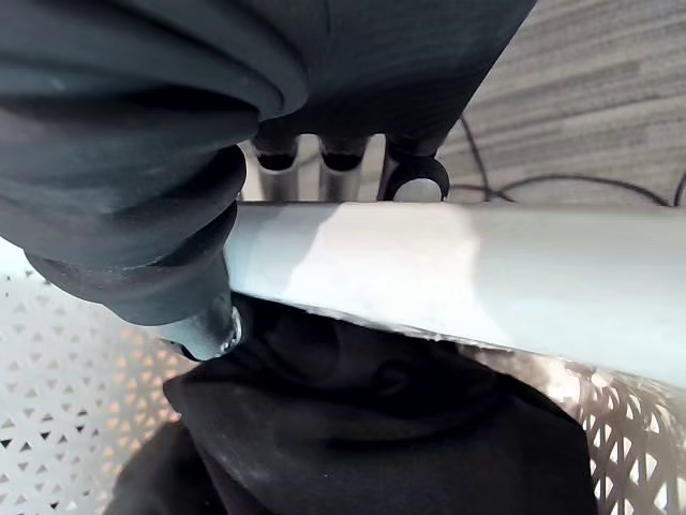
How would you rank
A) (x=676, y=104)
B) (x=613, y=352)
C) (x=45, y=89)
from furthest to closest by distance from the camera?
(x=676, y=104)
(x=613, y=352)
(x=45, y=89)

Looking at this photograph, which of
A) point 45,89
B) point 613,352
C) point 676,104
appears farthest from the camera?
point 676,104

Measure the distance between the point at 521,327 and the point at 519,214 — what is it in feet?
0.08

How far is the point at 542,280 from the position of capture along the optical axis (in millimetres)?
63

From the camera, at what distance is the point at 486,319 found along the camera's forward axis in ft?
0.24

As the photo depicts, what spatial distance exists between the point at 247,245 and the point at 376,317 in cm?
3.8

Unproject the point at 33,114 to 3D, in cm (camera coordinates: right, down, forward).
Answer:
(-2.6, -1.3, 2.7)

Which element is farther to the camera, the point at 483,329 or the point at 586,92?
the point at 586,92

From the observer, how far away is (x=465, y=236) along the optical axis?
6.8 centimetres

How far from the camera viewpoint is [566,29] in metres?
0.48

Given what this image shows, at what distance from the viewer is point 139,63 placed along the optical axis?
2.9 centimetres

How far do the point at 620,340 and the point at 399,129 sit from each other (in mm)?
65

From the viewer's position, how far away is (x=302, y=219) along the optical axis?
0.262 ft

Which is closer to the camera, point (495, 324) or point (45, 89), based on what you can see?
point (45, 89)

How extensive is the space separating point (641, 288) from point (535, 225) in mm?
20

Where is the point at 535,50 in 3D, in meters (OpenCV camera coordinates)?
(0.320, -0.350, 0.507)

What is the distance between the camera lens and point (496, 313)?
71 mm

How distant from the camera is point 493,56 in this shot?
6.8 centimetres

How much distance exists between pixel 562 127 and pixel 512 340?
0.56 m

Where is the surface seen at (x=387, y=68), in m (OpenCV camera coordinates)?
(0.010, -0.039, 0.063)

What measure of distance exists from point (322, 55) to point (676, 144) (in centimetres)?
59.3

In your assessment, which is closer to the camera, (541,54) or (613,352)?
(613,352)

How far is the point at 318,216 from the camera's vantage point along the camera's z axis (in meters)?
0.08
